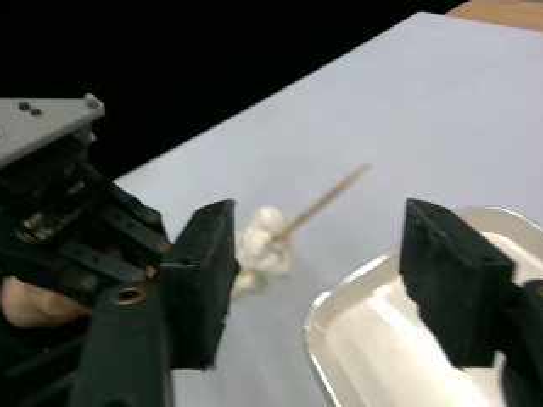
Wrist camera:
Question: For this photo, is the spot at pixel (435, 121) or the spot at pixel (421, 178) closer to the camera?
Answer: the spot at pixel (421, 178)

Question: For this image, determine the depth of the spot at pixel (302, 387).
Answer: approx. 8.4 inches

Question: From the camera's point of view, which is nearer: the spot at pixel (27, 390) or the spot at pixel (296, 304)?
Answer: the spot at pixel (27, 390)

Question: Pick the nearer of the spot at pixel (511, 343) and the spot at pixel (335, 255).
Answer: the spot at pixel (511, 343)

